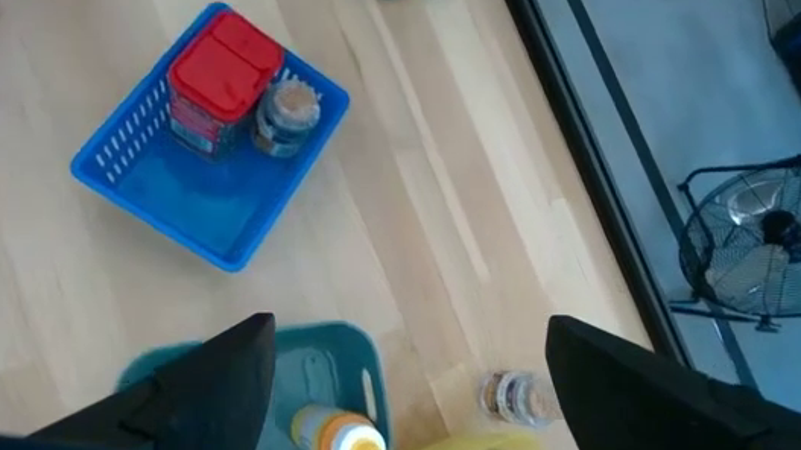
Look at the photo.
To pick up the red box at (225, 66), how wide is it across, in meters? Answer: 0.049 meters.
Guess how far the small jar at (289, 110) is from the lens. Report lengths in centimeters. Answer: 32.8 centimeters.
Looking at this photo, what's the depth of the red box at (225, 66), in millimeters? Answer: 294 millimeters.
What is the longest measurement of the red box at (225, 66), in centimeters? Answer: 8.9 centimeters.
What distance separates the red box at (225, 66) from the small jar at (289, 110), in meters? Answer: 0.050 meters.
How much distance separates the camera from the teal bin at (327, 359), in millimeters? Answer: 362 millimeters.
